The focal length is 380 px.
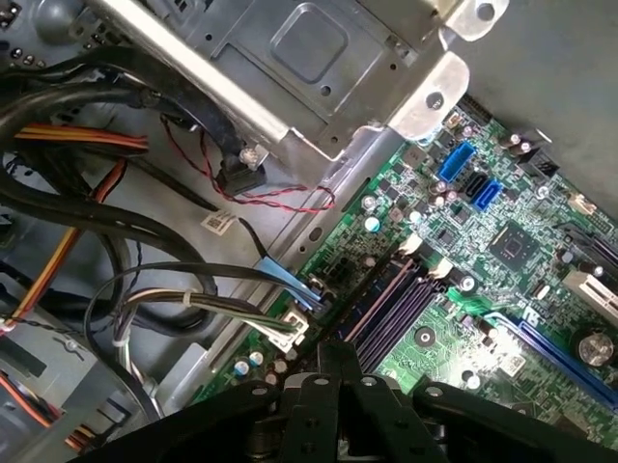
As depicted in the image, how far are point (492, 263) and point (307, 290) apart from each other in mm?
108

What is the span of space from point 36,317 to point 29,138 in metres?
0.08

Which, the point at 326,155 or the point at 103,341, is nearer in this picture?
the point at 326,155

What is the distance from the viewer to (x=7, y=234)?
0.715 feet

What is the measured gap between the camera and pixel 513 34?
155mm

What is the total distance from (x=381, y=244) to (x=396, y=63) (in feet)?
0.35

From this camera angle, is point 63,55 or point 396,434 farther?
point 63,55

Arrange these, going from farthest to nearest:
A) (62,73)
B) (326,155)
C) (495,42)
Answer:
(495,42) → (62,73) → (326,155)

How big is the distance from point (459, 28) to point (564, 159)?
0.571 feet

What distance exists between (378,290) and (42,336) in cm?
15.6

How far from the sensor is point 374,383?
11.5 centimetres

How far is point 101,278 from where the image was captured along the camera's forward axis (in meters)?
0.22

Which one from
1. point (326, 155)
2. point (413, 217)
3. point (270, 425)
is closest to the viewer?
point (326, 155)

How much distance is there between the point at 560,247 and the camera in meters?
0.22

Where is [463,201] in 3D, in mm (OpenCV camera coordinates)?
(86, -19, 213)

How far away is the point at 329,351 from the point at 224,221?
3.74 inches

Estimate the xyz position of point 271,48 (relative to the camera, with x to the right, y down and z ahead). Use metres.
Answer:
(-0.022, -0.108, 0.219)

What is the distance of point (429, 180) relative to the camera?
0.21 metres

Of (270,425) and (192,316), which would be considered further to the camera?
(192,316)

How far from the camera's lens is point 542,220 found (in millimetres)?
215

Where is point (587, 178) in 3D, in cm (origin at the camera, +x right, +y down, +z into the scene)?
(14.9, -3.0, 20.2)

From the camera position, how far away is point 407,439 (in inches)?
3.18

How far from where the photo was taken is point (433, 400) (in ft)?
0.34
